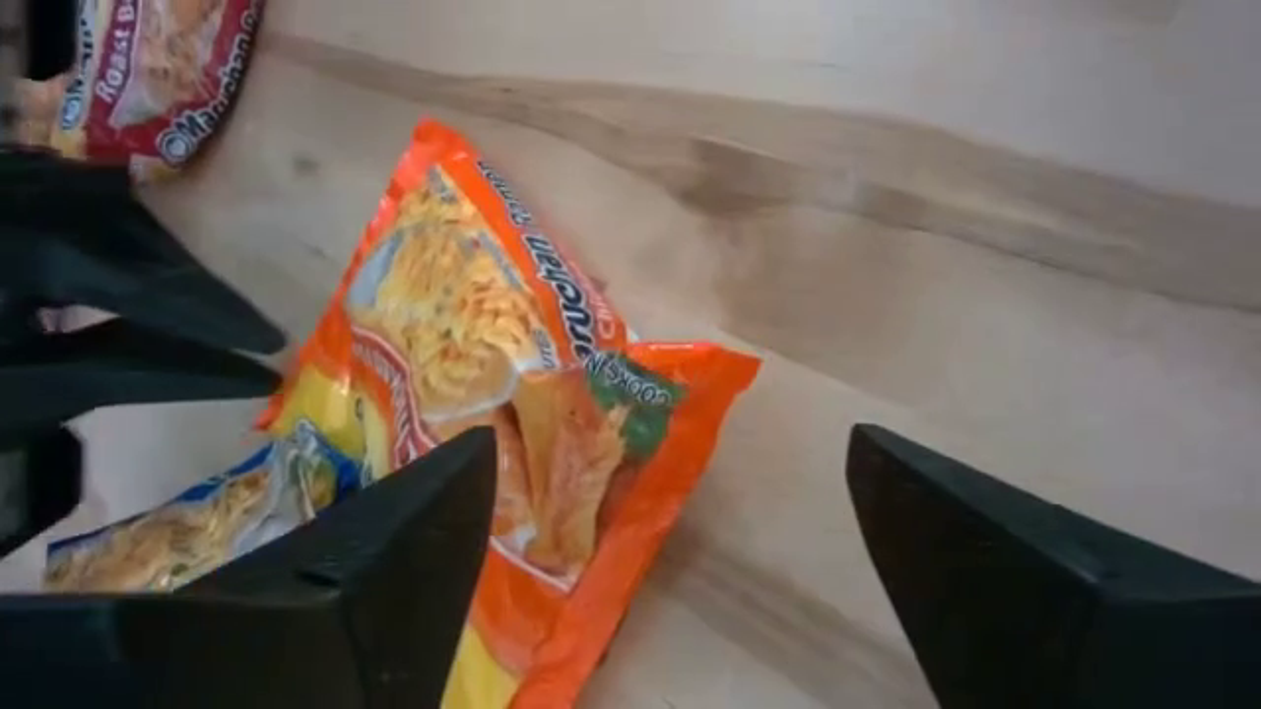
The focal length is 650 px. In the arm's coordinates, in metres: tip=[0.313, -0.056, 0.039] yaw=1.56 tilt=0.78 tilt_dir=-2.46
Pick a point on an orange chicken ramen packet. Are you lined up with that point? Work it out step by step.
Orange chicken ramen packet: at (469, 335)
Where the gripper would land if lowered straight down: (779, 472)
Error right in the image ≈ -0.060 m
Error up in the image ≈ 0.031 m
Image right, in the arm's axes = (cos(yaw), sin(yaw)) = (cos(1.56), sin(1.56)) = (0.011, 1.000)
Image up, in the arm's axes = (-sin(yaw), cos(yaw)) = (-1.000, 0.011)
Move = error right × image right + error up × image up = -0.060 × (0.011, 1.000) + 0.031 × (-1.000, 0.011) = (-0.032, -0.060) m
Goal = tip + move = (0.313, -0.056) + (-0.032, -0.060) = (0.281, -0.116) m
Distance to move = √((-0.032)² + (-0.060)²) = 0.068 m
Lined up (within 0.02 m)? 0.068 ≥ 0.02, so no
